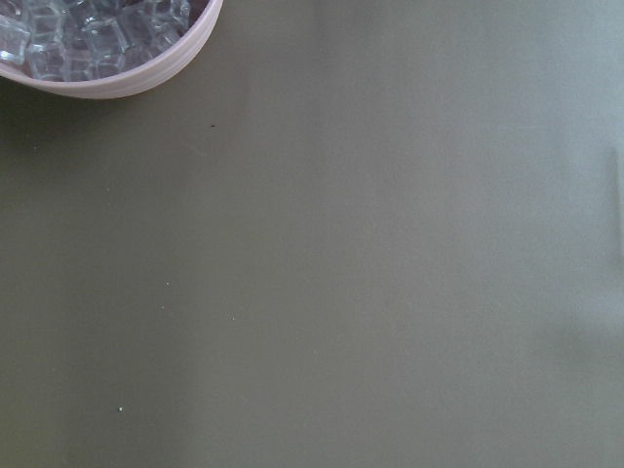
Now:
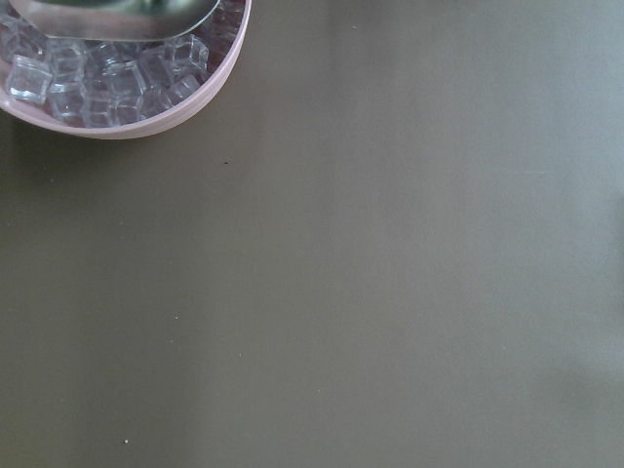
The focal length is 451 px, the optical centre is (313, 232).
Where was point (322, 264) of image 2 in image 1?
[313, 226]
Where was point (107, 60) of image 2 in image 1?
[86, 19]
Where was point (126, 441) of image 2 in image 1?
[120, 408]
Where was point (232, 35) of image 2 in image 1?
out of view
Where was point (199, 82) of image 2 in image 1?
[180, 36]
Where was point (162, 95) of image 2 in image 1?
[143, 51]
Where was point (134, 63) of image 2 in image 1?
[113, 21]
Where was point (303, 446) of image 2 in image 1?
[300, 407]
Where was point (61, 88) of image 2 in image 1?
[40, 48]
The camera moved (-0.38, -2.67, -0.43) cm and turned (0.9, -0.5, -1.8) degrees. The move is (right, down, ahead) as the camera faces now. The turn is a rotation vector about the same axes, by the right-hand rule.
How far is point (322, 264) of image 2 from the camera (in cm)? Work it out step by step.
In image 1: (313, 226)
Lens distortion: small
Corrected for the turn = (313, 226) rotated by (-0.9, 0.5, 1.8) degrees = (317, 233)
Shift in y = 233 - 264 = -31 px
Pixels from centre = 233 - 232 = 1 px
Depth = (focal length * move down - pixels from centre * move ahead) / shift = (451 * (-2.67) - 1 * (-0.43)) / (-31) = (-1204.17 - (-0.43)) / (-31) = -1203.74 / (-31) = 38.8 cm
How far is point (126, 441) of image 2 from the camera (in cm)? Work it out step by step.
In image 1: (120, 408)
Lens distortion: small
Corrected for the turn = (120, 408) rotated by (-0.9, 0.5, 1.8) degrees = (118, 409)
Shift in y = 409 - 441 = -32 px
Pixels from centre = 409 - 232 = 177 px
Depth = (focal length * move down - pixels from centre * move ahead) / shift = (451 * (-2.67) - 177 * (-0.43)) / (-32) = (-1204.17 - (-76.11)) / (-32) = -1128.06 / (-32) = 35.3 cm
